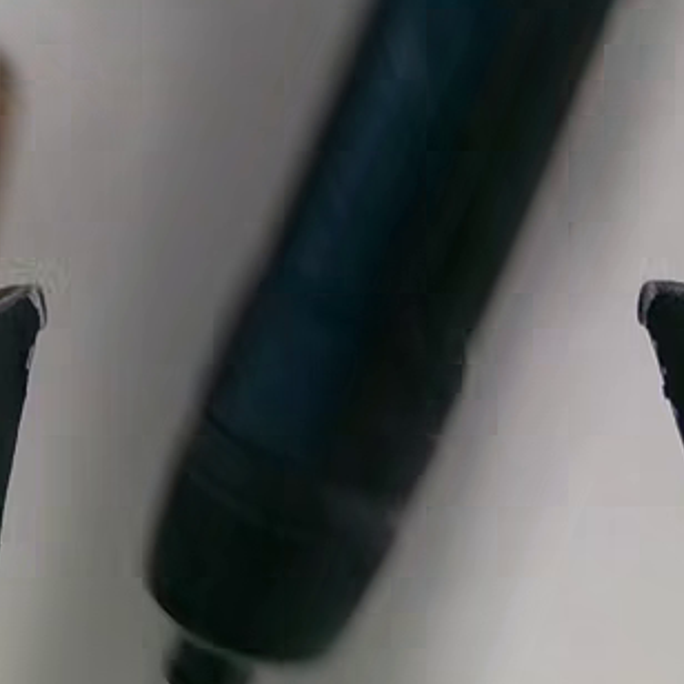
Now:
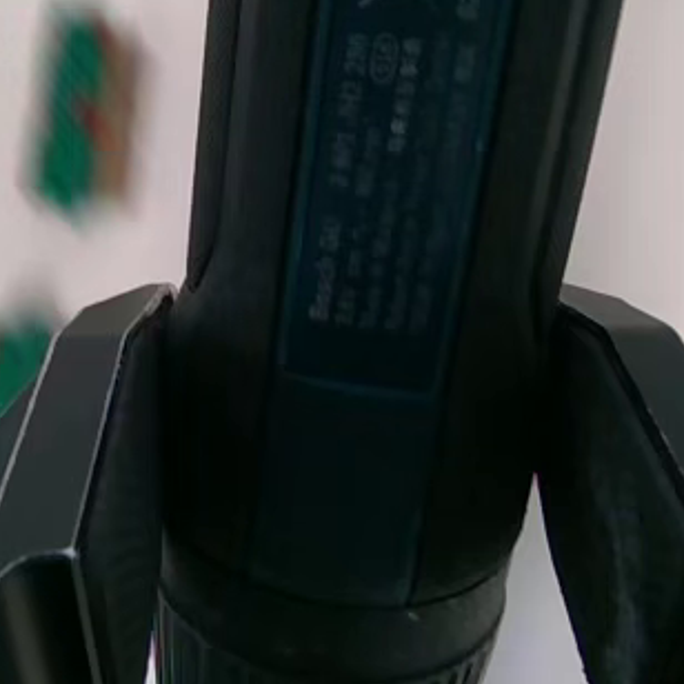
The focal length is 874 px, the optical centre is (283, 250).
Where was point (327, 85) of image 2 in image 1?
moved
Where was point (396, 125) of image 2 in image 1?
moved
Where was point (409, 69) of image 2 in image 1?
moved
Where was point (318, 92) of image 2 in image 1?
moved
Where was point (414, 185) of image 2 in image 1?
moved
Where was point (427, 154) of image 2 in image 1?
moved
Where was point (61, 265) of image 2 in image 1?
out of view
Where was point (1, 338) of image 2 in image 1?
out of view
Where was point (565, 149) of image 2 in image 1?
on the gripper
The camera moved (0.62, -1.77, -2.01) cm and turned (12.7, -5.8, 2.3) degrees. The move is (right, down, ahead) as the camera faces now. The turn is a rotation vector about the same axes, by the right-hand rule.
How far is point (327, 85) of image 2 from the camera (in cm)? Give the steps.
In image 1: it moved, so can't triangulate
Depth by eye ≈ 6.7 cm
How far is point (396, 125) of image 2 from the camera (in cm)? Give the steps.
In image 1: it moved, so can't triangulate
Depth by eye ≈ 6.6 cm
